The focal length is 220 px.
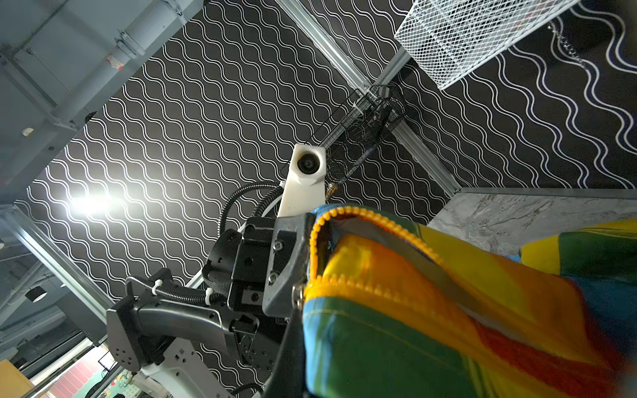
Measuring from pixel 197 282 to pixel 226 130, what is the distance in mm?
445

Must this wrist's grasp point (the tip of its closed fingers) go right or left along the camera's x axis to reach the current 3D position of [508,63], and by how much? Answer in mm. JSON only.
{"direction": "right", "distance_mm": 343}

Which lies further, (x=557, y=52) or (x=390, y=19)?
(x=390, y=19)

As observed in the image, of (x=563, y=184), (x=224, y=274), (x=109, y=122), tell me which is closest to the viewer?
(x=224, y=274)

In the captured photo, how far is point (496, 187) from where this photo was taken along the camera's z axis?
1.866 ft

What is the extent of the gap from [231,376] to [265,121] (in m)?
0.767

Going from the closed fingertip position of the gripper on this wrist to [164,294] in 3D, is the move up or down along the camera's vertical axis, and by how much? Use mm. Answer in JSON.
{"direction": "down", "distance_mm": 86}

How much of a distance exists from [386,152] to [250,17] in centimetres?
58.6

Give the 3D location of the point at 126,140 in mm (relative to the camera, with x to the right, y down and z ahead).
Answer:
(-546, -149, 675)

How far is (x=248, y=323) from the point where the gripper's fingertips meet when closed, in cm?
18.9

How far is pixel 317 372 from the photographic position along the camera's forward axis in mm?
61

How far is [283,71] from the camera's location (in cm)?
70.4

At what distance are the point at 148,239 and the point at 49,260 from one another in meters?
0.270

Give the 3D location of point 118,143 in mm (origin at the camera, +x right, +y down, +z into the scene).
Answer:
(-569, -141, 674)

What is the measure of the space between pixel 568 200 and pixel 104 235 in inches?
44.28

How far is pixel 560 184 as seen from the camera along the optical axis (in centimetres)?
44.7

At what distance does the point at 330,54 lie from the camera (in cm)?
69.9

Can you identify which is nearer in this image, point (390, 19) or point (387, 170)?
point (390, 19)

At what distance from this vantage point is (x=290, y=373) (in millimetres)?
61

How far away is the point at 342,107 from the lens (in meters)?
0.715

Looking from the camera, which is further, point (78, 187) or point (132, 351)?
point (78, 187)

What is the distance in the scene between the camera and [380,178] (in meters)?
0.738

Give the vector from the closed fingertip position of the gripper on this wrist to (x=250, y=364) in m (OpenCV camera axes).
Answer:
(-0.063, 0.133, 0.159)

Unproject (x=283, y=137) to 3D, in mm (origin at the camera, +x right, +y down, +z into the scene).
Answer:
(-74, -167, 709)

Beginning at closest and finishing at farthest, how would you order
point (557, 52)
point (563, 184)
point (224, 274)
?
point (224, 274) < point (557, 52) < point (563, 184)

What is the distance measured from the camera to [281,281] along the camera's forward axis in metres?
0.136

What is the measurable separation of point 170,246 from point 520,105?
917 mm
